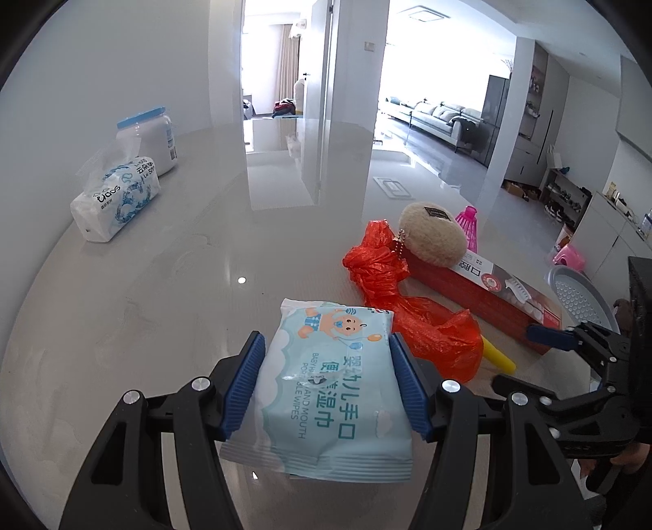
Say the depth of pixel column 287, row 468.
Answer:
about 74mm
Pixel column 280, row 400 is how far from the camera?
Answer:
about 89mm
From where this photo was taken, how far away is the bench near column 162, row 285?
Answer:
about 230mm
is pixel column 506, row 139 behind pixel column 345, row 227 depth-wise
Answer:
yes
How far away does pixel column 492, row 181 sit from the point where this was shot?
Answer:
about 2893mm
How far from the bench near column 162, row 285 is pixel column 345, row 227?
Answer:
about 235mm
